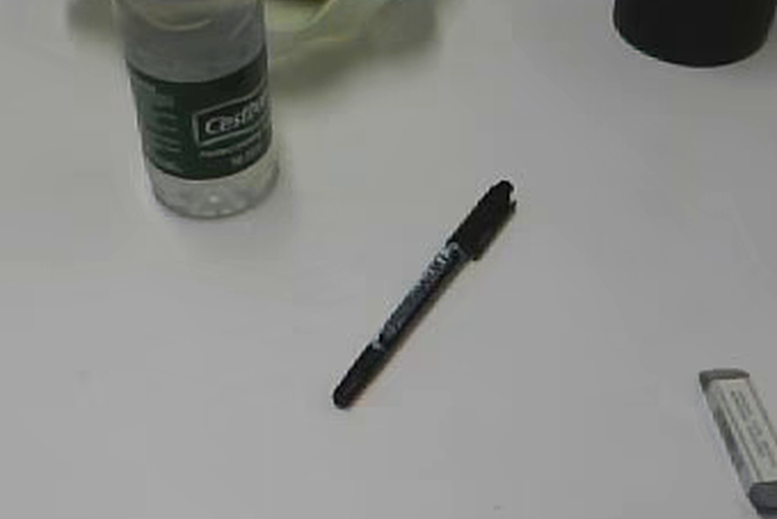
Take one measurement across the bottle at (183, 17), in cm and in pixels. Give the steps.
Physical size ≈ 5.6 cm
Opposite edges: (119, 25), (260, 9)
Size in pixels = √((260 - 119)² + (25 - 9)²) = 142 px
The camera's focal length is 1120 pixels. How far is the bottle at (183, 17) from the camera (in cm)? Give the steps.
Distance from the camera = focal length × physical size / size in pixels = 1120 × 5.6 / 142 = 44.2 cm
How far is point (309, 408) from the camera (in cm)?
43.8
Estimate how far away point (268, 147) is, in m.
0.500
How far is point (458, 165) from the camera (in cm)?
52.7
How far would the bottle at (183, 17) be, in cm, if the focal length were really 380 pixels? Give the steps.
Distance from the camera = focal length × physical size / size in pixels = 380 × 5.6 / 142 = 15.0 cm
